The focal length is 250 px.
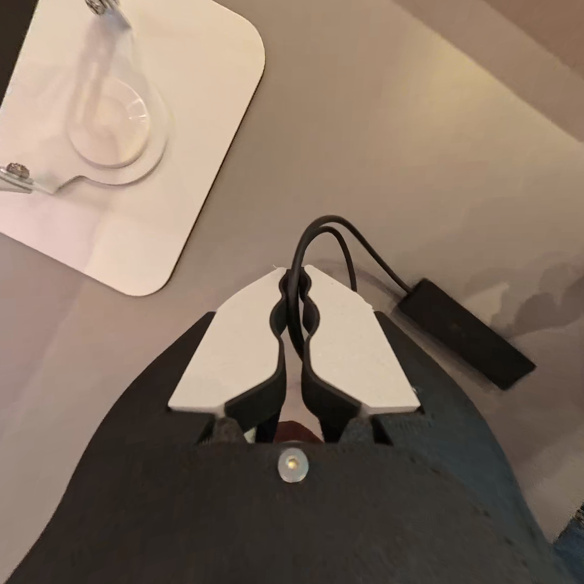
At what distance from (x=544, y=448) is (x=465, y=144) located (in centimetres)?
26.2

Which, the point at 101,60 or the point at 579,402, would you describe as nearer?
the point at 101,60

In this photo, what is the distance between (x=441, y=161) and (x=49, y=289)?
0.335 m

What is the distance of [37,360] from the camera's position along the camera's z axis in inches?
8.71

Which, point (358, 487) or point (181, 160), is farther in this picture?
point (181, 160)

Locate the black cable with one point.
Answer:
[323,228]

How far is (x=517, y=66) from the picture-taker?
184 millimetres

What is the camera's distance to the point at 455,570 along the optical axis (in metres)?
0.038

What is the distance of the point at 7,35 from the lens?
7.61 inches

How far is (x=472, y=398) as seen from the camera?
21.3cm

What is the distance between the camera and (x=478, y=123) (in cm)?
18.9

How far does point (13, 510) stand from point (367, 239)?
0.400 metres

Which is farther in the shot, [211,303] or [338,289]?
[211,303]

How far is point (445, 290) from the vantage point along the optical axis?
0.669ft

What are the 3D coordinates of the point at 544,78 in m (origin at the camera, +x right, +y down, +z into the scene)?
(0.188, -0.160, 0.184)

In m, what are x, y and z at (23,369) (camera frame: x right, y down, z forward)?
(-0.232, 0.067, 0.223)

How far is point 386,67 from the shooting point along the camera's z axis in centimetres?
18.7

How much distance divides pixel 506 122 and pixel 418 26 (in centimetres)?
9.7
